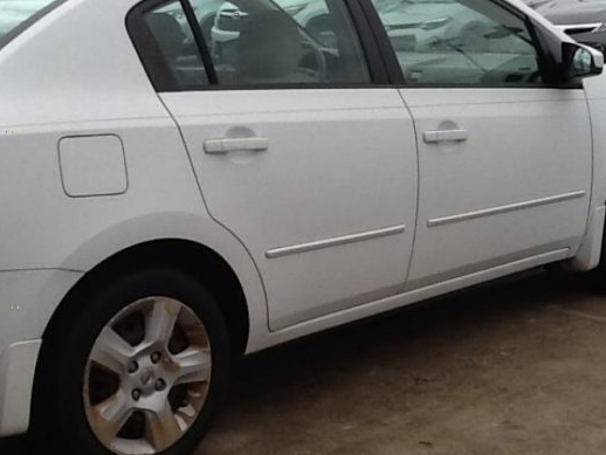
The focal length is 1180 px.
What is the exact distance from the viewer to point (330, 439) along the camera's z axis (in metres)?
3.89

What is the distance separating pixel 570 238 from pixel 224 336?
6.28 feet

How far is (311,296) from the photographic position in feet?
12.8

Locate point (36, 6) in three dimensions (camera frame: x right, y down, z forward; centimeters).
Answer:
(-79, -66, 349)

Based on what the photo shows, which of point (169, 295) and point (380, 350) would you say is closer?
point (169, 295)

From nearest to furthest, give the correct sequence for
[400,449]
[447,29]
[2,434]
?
[2,434] < [400,449] < [447,29]

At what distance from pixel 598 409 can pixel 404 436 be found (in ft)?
2.35

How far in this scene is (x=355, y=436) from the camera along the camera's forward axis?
3.90m

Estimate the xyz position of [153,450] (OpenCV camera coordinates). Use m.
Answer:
(-0.44, 0.67, 3.49)

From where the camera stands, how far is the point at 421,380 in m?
4.42

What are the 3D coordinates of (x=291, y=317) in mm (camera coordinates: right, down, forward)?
(-37, 296, 3888)

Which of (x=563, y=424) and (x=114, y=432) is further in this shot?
(x=563, y=424)

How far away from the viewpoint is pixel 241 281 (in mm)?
3651

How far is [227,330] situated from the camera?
3741 mm

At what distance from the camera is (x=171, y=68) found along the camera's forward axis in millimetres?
3557

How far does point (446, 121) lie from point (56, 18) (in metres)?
1.53

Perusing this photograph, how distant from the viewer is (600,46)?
13.5m

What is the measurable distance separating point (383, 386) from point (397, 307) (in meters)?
0.31

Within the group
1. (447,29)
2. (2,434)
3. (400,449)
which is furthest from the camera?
(447,29)

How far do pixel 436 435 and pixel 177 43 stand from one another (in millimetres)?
1512

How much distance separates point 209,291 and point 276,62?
2.59 ft

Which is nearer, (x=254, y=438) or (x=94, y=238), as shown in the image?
(x=94, y=238)

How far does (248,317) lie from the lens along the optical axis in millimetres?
3740
